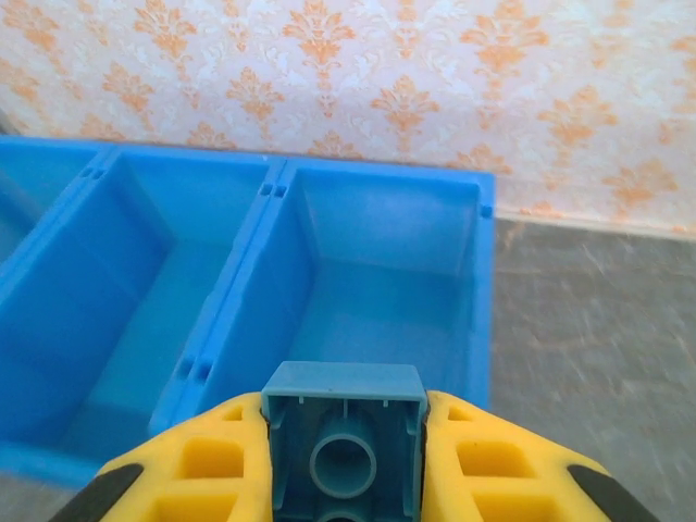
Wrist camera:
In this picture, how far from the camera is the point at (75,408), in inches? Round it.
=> ~12 in.
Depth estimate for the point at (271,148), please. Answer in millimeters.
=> ~453 mm.
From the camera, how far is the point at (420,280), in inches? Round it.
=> ~15 in.
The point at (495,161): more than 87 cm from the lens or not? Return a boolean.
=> False
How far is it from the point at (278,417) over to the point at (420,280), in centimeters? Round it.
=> ~31 cm.
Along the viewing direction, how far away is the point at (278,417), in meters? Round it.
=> ~0.08 m.
